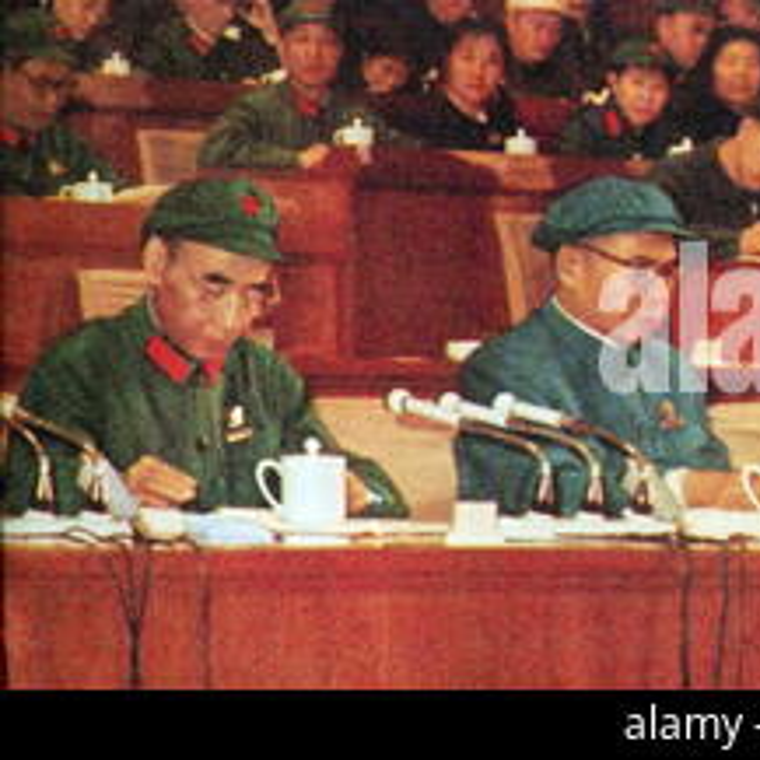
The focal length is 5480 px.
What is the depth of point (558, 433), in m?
9.250
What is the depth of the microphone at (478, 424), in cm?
898.4
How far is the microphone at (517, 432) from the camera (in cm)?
903.1
